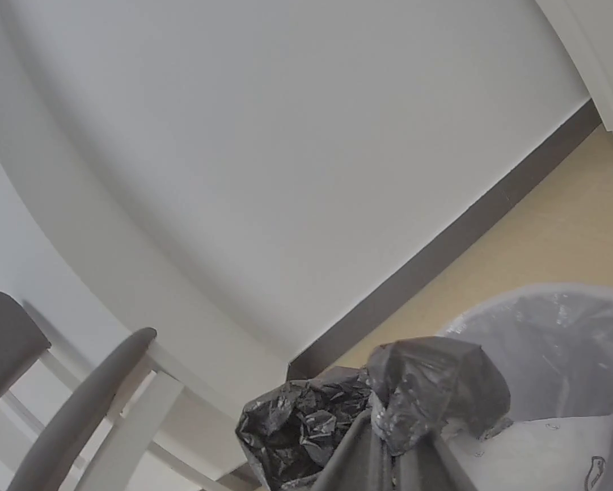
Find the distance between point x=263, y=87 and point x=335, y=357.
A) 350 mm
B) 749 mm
B) 749 mm
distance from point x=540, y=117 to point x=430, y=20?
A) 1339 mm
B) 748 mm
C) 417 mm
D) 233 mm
C) 417 mm
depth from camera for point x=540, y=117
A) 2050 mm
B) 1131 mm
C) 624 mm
C) 624 mm
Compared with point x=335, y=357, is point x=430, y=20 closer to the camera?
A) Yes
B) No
A) Yes
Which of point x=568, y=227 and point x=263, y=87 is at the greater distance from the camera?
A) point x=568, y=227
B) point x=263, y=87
B) point x=263, y=87
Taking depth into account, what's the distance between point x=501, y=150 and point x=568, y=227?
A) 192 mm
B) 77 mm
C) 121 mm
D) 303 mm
D) 303 mm
